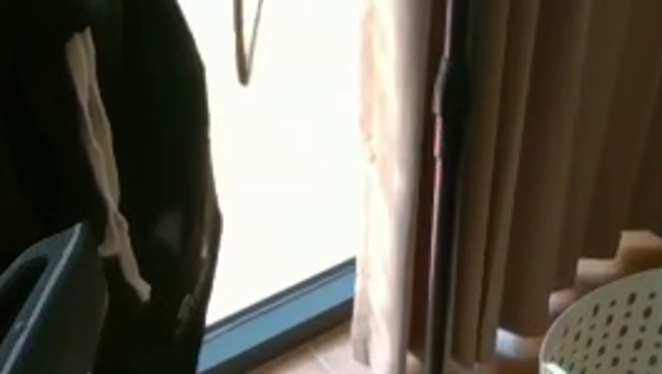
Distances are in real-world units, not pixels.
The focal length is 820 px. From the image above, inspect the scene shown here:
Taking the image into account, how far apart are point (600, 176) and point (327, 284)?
0.558m

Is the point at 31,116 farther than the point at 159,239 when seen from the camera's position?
No

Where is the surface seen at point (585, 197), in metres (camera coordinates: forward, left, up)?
(1.500, -0.464, -0.019)

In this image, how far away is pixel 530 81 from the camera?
1233 mm

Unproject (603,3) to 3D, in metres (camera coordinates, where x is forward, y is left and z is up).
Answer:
(1.253, -0.405, 0.271)

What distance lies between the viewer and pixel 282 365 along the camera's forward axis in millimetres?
1504

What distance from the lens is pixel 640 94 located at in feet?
4.902

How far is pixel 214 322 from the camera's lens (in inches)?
58.95

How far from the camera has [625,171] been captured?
1.583 m

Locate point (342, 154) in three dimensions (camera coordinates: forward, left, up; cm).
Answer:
(148.6, -2.0, 5.7)

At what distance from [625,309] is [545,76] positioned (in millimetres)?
379

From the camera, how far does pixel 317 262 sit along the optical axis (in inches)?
61.85

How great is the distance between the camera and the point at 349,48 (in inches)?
54.45

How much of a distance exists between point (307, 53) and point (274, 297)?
1.560ft

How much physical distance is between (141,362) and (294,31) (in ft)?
2.536

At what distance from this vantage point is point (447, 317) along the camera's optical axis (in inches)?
33.47

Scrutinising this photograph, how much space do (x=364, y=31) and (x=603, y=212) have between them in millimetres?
741

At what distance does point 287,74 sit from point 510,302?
0.563 metres

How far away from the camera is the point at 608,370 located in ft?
4.275
